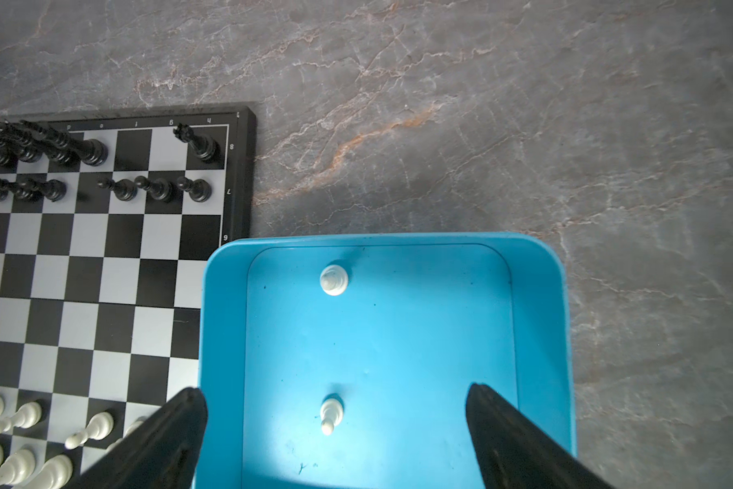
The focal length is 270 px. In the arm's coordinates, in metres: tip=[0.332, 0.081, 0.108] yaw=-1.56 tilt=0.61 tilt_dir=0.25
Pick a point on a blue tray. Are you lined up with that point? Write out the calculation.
Blue tray: pixel (450, 311)
Spot straight below the gripper: (355, 339)
Error right in the picture: about 0.064 m
Error up in the picture: about 0.018 m
Picture right, in the arm's axes = (cos(yaw), sin(yaw)) = (cos(-1.56), sin(-1.56)) = (0.011, -1.000)
Picture up, in the arm's axes = (-sin(yaw), cos(yaw)) = (1.000, 0.011)
Move = error right * picture right + error up * picture up = 0.064 * (0.011, -1.000) + 0.018 * (1.000, 0.011) = (0.019, -0.064) m
New position = tip + move = (0.332, 0.081) + (0.019, -0.064) = (0.351, 0.017) m
Distance to move = sqrt(0.019^2 + (-0.064)^2) = 0.067 m
Lined up (within 0.02 m)? 0.067 >= 0.02, so no
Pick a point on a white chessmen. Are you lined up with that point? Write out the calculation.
White chessmen: pixel (16, 470)
Spot straight below the gripper: (355, 339)
Error right in the picture: about -0.238 m
Error up in the picture: about -0.083 m
Picture right, in the arm's axes = (cos(yaw), sin(yaw)) = (cos(-1.56), sin(-1.56)) = (0.011, -1.000)
Picture up, in the arm's axes = (-sin(yaw), cos(yaw)) = (1.000, 0.011)
Move = error right * picture right + error up * picture up = -0.238 * (0.011, -1.000) + (-0.083) * (1.000, 0.011) = (-0.086, 0.237) m
New position = tip + move = (0.332, 0.081) + (-0.086, 0.237) = (0.246, 0.318) m
Distance to move = sqrt((-0.086)^2 + 0.237^2) = 0.252 m
Lined up (within 0.02 m)? 0.252 >= 0.02, so no
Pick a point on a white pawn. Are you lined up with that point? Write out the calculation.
White pawn: pixel (97, 430)
Spot straight below the gripper: (355, 339)
Error right in the picture: about -0.177 m
Error up in the picture: about -0.056 m
Picture right, in the arm's axes = (cos(yaw), sin(yaw)) = (cos(-1.56), sin(-1.56)) = (0.011, -1.000)
Picture up, in the arm's axes = (-sin(yaw), cos(yaw)) = (1.000, 0.011)
Move = error right * picture right + error up * picture up = -0.177 * (0.011, -1.000) + (-0.056) * (1.000, 0.011) = (-0.058, 0.176) m
New position = tip + move = (0.332, 0.081) + (-0.058, 0.176) = (0.274, 0.257) m
Distance to move = sqrt((-0.058)^2 + 0.176^2) = 0.185 m
Lined up (within 0.02 m)? 0.185 >= 0.02, so no
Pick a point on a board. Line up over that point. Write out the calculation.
Board: pixel (78, 274)
Spot straight below the gripper: (355, 339)
Error right in the picture: about -0.212 m
Error up in the picture: about 0.044 m
Picture right, in the arm's axes = (cos(yaw), sin(yaw)) = (cos(-1.56), sin(-1.56)) = (0.011, -1.000)
Picture up, in the arm's axes = (-sin(yaw), cos(yaw)) = (1.000, 0.011)
Move = error right * picture right + error up * picture up = -0.212 * (0.011, -1.000) + 0.044 * (1.000, 0.011) = (0.042, 0.212) m
New position = tip + move = (0.332, 0.081) + (0.042, 0.212) = (0.374, 0.293) m
Distance to move = sqrt(0.042^2 + 0.212^2) = 0.216 m
Lined up before the move (within 0.02 m)? 0.216 >= 0.02, so no
